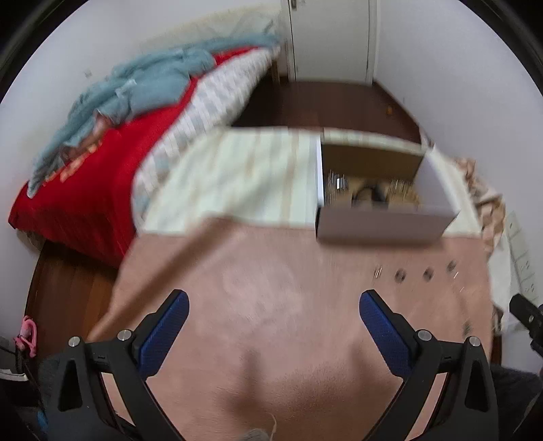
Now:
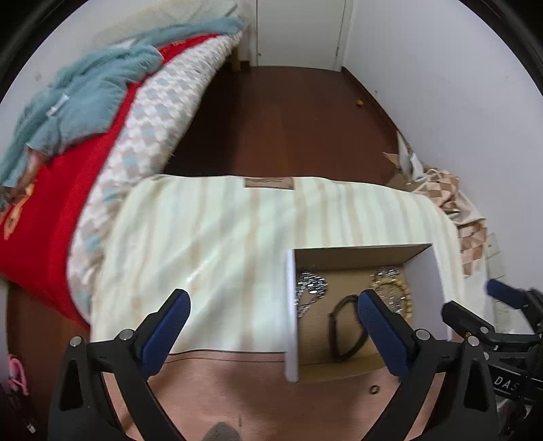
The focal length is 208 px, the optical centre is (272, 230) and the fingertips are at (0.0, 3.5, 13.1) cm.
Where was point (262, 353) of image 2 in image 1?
[297, 223]
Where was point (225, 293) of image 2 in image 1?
[271, 181]
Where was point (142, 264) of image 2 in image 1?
[205, 173]
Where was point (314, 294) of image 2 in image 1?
[339, 188]
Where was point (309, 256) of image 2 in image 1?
[334, 154]
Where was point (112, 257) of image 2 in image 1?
[178, 173]
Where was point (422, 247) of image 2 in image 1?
[421, 154]
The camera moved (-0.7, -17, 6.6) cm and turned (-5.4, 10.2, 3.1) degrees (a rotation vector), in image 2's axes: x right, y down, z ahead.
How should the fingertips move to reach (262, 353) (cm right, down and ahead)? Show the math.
In image 1: (297, 223)
Lens distortion: too large to triangulate
Depth by eye ≈ 20.5 cm
Right of the camera ≈ -1.2 cm
Down from the camera ≈ 14.0 cm
Offset = (right, down, depth) - fingertips = (-1.2, 14.0, 20.5) - (0.0, 3.5, 13.1) = (-1.2, 10.5, 7.4) cm
Is that point where the fingertips would close? no
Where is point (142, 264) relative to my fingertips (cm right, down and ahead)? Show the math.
In image 1: (205, 173)
Lens distortion: too large to triangulate
Depth by eye ≈ 24.1 cm
Right of the camera ≈ -17.7 cm
Down from the camera ≈ 4.6 cm
Offset = (right, down, depth) - fingertips = (-17.7, 4.6, 24.1) - (0.0, 3.5, 13.1) = (-17.7, 1.1, 11.0) cm
Is that point where the fingertips would close? no
